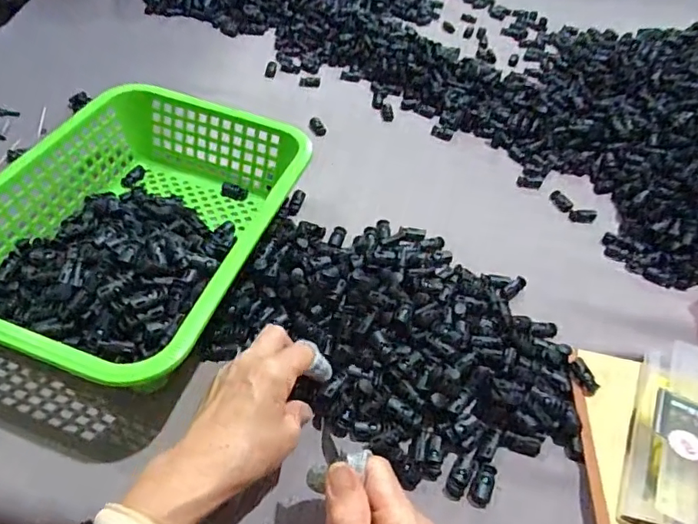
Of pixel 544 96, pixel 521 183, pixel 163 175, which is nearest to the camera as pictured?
pixel 163 175

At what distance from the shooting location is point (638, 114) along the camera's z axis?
0.654m

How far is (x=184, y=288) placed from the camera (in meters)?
0.385

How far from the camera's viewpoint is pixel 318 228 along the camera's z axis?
0.508m

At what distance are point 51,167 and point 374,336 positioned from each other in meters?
0.318

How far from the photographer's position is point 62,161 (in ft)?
1.482

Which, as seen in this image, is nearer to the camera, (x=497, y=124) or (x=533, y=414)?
(x=533, y=414)

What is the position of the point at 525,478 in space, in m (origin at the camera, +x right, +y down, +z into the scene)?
(0.127, 0.156, 0.383)

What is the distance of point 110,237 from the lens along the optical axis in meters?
0.426

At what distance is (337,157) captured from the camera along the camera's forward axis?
60.7 centimetres

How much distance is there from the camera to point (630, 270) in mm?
549

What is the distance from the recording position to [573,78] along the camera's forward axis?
772mm

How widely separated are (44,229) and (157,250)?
0.425 ft

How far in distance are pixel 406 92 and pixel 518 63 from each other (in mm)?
224

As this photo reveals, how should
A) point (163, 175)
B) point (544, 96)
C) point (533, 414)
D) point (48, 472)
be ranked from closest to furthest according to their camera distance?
point (48, 472), point (533, 414), point (163, 175), point (544, 96)

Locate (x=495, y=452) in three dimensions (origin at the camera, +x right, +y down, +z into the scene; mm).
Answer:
(109, 142, 394)

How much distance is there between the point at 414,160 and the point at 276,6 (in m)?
0.376

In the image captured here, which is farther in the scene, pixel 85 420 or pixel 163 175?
pixel 163 175

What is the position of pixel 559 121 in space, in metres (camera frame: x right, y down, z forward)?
(0.265, -0.178, 0.673)

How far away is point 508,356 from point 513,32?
669 millimetres

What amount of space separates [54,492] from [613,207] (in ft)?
1.987

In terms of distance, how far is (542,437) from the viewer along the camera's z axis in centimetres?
40.1

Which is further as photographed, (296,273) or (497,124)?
(497,124)
